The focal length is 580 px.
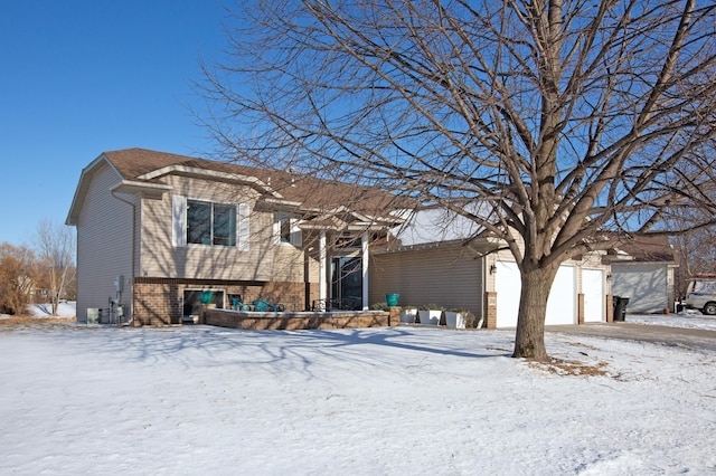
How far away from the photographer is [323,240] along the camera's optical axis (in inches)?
711

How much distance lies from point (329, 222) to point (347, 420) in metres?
6.07

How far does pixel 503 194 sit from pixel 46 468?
25.2 feet

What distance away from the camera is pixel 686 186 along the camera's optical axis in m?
9.34

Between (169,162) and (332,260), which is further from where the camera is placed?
(332,260)

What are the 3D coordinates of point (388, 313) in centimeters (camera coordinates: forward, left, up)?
(1742, -92, -226)

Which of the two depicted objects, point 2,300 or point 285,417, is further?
point 2,300

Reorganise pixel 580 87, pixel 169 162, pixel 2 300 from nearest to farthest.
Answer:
pixel 580 87 < pixel 169 162 < pixel 2 300

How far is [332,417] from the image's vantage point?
22.6 feet

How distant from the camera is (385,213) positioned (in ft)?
31.9

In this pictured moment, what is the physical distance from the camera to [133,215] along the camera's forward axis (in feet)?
56.4

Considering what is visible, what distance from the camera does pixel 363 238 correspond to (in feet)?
61.6

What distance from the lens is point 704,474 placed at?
5.46 m

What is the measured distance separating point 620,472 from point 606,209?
4607 millimetres

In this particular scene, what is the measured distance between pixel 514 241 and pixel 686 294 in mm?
31912

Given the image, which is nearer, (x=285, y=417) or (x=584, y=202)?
(x=285, y=417)

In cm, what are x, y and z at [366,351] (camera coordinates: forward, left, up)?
(1153, -17, -225)

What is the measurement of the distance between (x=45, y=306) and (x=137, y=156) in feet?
68.6

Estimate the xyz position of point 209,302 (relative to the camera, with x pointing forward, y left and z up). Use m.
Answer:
(17.81, 4.54, -1.97)

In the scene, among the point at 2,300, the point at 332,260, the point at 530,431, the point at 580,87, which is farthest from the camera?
the point at 2,300

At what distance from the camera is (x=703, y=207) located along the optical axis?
8969mm

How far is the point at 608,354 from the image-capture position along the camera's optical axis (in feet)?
41.2

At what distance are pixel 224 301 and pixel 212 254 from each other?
185cm
